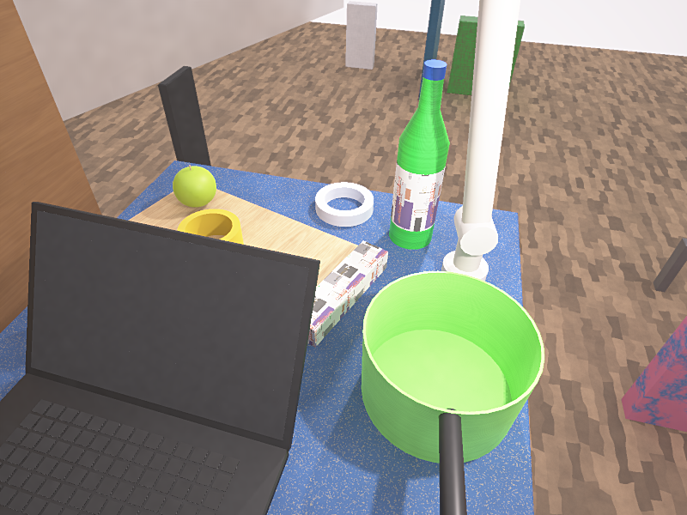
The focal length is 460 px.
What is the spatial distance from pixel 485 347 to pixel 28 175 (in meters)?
0.95

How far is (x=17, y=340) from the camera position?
645 mm

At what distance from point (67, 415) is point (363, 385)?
35.3 cm

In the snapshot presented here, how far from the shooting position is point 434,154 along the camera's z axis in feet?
2.22

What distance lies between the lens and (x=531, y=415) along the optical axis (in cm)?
156.2

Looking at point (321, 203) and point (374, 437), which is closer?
point (374, 437)

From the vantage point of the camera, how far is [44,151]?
3.245ft

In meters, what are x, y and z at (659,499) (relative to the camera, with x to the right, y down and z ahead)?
(0.933, 0.715, 1.367)

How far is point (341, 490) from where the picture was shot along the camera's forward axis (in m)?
0.50

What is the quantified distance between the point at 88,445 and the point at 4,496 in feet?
0.28

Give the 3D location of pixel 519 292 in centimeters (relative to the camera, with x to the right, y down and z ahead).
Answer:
(27.8, 5.5, 73.0)

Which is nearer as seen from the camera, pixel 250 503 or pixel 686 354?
pixel 250 503

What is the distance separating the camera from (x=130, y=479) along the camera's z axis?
496mm

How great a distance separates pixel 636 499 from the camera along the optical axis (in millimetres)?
1366

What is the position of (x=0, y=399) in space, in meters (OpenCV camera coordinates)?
(-0.427, 0.177, 0.577)

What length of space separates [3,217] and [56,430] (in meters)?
0.59

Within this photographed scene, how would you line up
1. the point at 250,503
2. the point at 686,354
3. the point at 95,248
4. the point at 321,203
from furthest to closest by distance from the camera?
the point at 686,354 → the point at 321,203 → the point at 95,248 → the point at 250,503

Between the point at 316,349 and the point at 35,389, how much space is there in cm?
35.3

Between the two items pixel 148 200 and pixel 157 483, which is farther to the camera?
pixel 148 200

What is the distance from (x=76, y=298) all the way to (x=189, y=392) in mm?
179

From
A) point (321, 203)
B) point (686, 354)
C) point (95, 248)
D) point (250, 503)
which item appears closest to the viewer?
point (250, 503)

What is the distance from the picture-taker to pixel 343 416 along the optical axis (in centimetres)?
56.8

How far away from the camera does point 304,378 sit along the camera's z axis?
0.61 m
